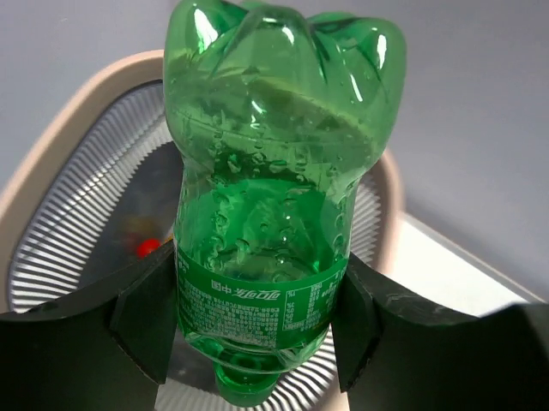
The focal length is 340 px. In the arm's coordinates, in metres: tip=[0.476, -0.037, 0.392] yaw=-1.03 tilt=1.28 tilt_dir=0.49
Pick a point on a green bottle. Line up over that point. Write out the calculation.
Green bottle: at (274, 172)
Spot straight below the gripper: (255, 246)
Gap right in the picture ~ -0.002 m
Gap up in the picture ~ 0.008 m
Picture right, in the arm's axes = (cos(yaw), sin(yaw)) = (cos(-1.03), sin(-1.03)) = (0.515, -0.857)
Picture up, in the arm's axes = (-sin(yaw), cos(yaw)) = (0.857, 0.515)
Move = gap right * picture right + gap up * picture up = -0.002 * (0.515, -0.857) + 0.008 * (0.857, 0.515) = (0.006, 0.006) m
Target = tip + move = (0.476, -0.037) + (0.006, 0.006) = (0.482, -0.031) m
Distance to move = sqrt(0.006**2 + 0.006**2) = 0.008 m
Lined up before moving (within 0.02 m)? 0.008 < 0.02, so yes
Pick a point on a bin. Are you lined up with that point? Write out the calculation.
Bin: at (52, 172)
Spot straight below the gripper: (255, 246)
Gap right in the picture ~ -0.132 m
Gap up in the picture ~ 0.068 m
Picture right, in the arm's axes = (cos(yaw), sin(yaw)) = (cos(-1.03), sin(-1.03)) = (0.515, -0.857)
Picture up, in the arm's axes = (-sin(yaw), cos(yaw)) = (0.857, 0.515)
Move = gap right * picture right + gap up * picture up = -0.132 * (0.515, -0.857) + 0.068 * (0.857, 0.515) = (-0.010, 0.148) m
Target = tip + move = (0.476, -0.037) + (-0.010, 0.148) = (0.466, 0.111) m
Distance to move = sqrt((-0.010)**2 + 0.148**2) = 0.148 m
Lined up (within 0.02 m)? 0.148 >= 0.02, so no
